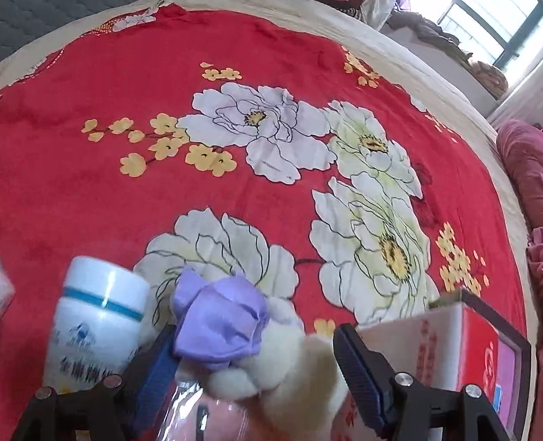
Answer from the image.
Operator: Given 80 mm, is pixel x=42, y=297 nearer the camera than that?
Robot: Nope.
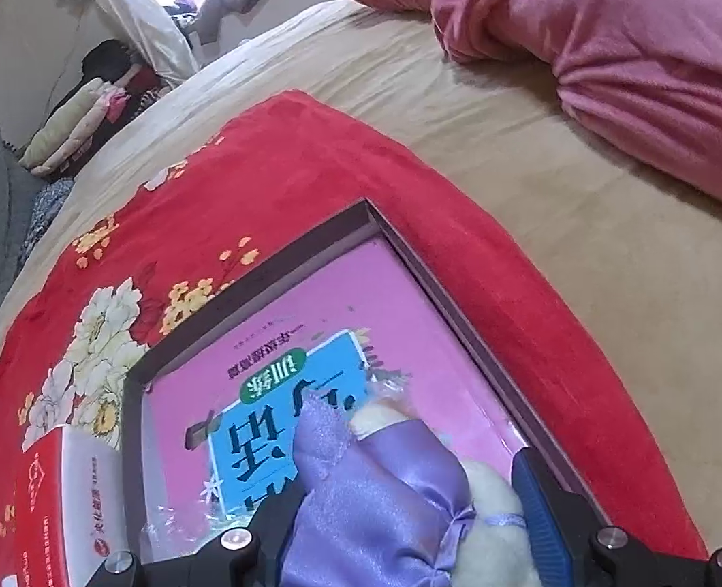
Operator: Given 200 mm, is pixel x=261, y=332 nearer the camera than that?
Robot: Nope.
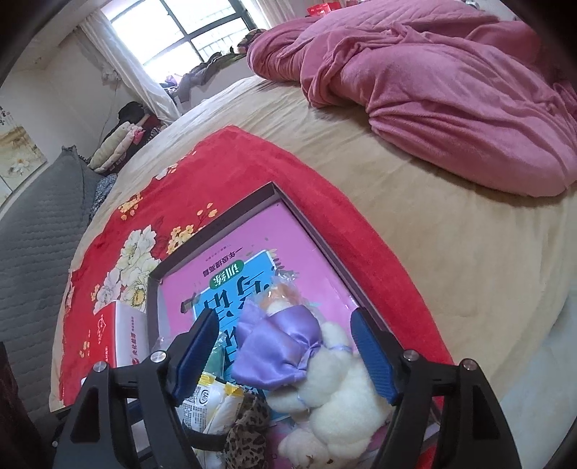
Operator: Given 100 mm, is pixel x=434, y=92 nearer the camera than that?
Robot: Nope.
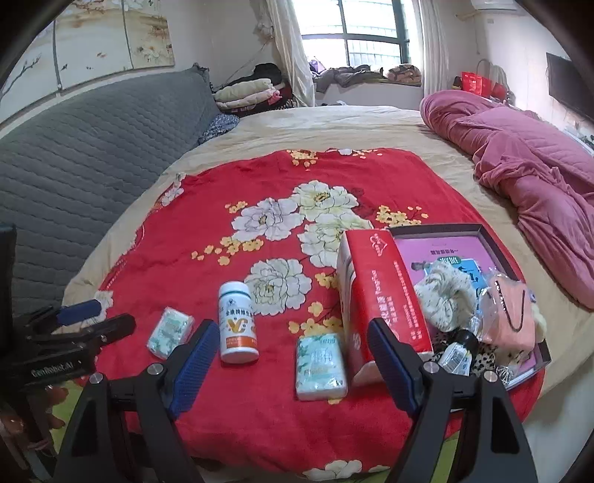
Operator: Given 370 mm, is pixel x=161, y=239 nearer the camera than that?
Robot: Nope.
